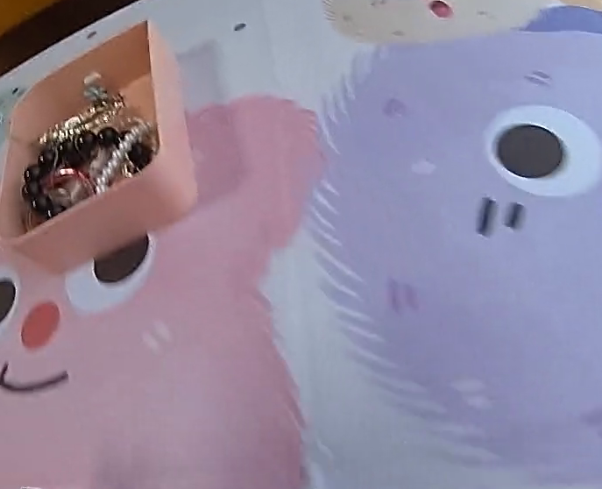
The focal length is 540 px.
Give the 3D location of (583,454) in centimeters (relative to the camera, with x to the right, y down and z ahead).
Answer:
(12.8, 8.5, 20.2)

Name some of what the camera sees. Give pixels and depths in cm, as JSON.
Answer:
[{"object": "tray", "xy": [134, 196], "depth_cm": 31.0}]

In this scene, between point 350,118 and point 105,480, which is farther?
point 350,118

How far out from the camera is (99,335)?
0.31 m

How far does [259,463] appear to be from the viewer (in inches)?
9.51

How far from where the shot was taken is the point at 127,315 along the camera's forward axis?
31.4 centimetres

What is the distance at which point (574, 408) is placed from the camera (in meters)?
0.21

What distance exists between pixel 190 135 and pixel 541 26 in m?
0.27

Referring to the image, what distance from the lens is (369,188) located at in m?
0.31

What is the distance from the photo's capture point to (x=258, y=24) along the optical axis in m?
0.44

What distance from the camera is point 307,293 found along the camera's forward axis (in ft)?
0.93

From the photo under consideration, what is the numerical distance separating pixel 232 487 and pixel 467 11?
37.0cm

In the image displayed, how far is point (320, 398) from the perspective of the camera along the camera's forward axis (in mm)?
251

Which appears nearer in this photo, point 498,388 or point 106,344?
point 498,388

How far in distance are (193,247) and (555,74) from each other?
0.27 m

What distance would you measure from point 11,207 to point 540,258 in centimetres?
34.3

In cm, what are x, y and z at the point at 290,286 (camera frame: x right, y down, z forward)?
(-0.6, 2.2, 29.0)
